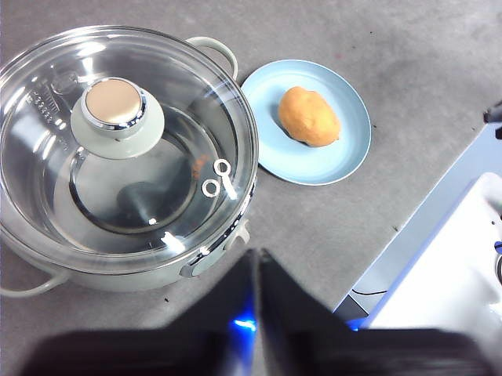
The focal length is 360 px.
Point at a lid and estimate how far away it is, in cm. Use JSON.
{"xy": [180, 149], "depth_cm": 42.2}
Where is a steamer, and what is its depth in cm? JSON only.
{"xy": [118, 277], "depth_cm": 28.7}
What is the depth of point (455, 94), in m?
0.606
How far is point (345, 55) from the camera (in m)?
0.587
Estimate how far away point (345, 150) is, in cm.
51.8
